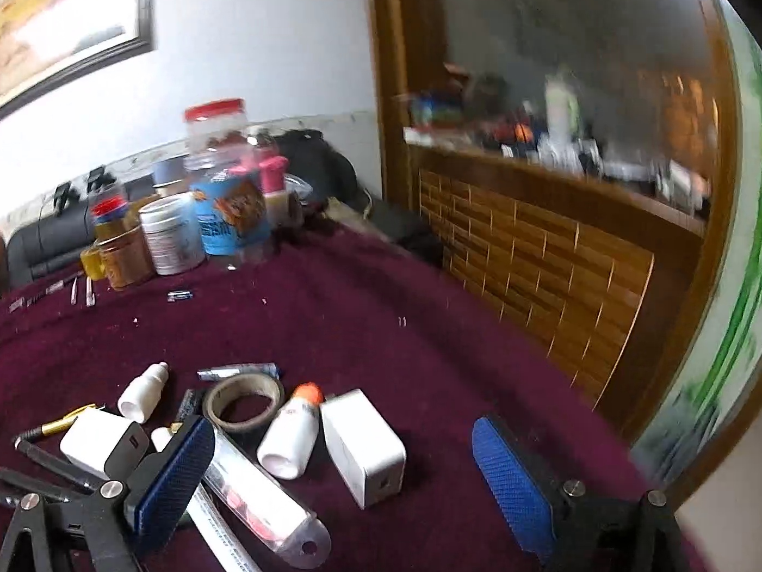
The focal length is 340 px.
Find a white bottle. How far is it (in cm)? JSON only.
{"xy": [287, 437], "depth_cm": 17.0}
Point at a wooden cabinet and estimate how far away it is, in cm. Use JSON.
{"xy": [549, 259], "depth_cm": 70.2}
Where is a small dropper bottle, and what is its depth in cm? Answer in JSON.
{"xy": [141, 391], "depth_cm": 21.0}
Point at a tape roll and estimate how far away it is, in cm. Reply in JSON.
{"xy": [244, 399], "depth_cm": 23.1}
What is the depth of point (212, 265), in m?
0.439
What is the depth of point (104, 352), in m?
0.293
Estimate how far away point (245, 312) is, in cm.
33.4
